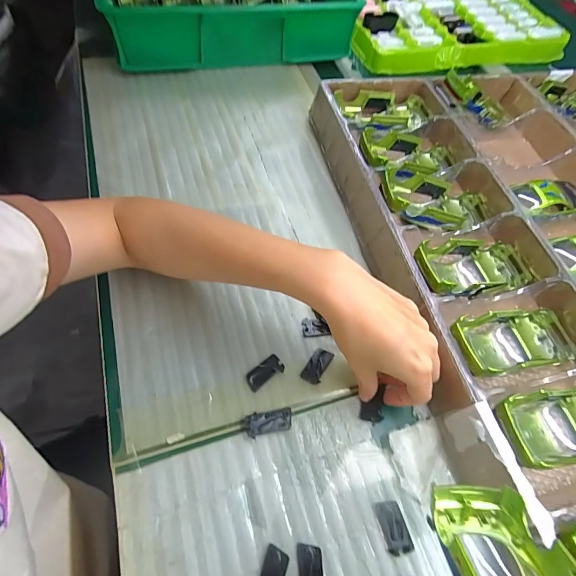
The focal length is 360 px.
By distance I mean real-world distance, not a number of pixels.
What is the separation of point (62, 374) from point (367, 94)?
1.07 metres

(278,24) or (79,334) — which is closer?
(278,24)

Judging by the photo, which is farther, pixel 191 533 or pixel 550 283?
pixel 550 283

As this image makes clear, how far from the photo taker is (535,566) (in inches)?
7.44

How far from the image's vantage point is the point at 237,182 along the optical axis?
0.42m

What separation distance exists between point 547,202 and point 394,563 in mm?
395

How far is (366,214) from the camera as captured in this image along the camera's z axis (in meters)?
0.38

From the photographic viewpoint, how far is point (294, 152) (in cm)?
46.2

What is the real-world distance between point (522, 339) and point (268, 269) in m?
0.27

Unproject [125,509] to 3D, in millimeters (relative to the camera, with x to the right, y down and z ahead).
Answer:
(-115, 156, 250)

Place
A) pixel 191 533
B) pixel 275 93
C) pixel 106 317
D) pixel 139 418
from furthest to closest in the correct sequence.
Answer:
pixel 275 93 > pixel 106 317 > pixel 139 418 > pixel 191 533

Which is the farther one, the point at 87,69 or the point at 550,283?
the point at 87,69

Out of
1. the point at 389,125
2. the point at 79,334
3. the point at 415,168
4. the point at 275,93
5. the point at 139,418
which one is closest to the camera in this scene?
the point at 139,418

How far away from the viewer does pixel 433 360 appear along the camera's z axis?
256 millimetres

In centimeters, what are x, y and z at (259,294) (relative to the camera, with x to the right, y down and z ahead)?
(-2.8, 0.7, 34.5)

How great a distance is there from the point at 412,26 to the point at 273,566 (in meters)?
0.80

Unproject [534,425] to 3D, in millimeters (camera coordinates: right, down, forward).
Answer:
(207, 116, 301)

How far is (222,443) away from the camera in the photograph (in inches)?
10.98

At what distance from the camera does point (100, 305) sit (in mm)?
319

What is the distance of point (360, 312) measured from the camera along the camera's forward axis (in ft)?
0.77

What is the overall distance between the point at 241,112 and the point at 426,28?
16.41 inches

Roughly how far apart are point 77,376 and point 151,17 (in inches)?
37.62

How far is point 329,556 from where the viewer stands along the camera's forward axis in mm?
247
